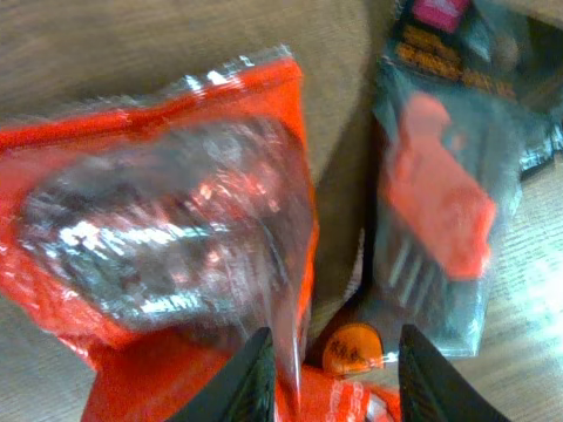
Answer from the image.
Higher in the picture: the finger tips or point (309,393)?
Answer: the finger tips
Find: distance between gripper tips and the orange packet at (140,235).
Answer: 0.061 m
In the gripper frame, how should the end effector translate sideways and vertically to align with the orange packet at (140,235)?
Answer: left 0.054 m, up 0.021 m
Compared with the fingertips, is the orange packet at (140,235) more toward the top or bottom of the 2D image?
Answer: top
